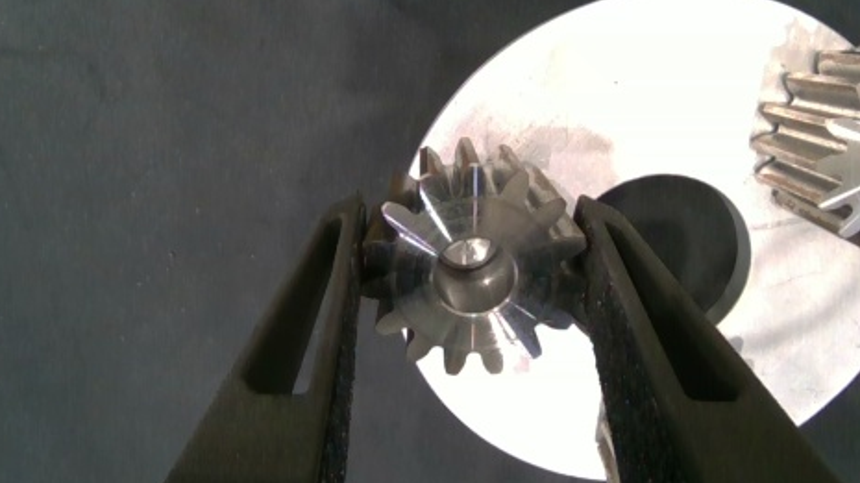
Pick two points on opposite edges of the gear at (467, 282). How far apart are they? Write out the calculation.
True size: about 4.2 cm
Edge pixels: (449, 373), (493, 159)
Apparent size = sqrt((493 - 449)^2 + (373 - 159)^2) = 218 px
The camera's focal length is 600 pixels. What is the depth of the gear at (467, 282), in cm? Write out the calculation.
Depth = focal length * true size / apparent size = 600 * 4.2 / 218 = 11.6 cm
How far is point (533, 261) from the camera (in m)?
0.11
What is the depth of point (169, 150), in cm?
15.7
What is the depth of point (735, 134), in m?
0.15
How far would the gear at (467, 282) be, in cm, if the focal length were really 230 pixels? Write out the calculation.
Depth = focal length * true size / apparent size = 230 * 4.2 / 218 = 4.4 cm
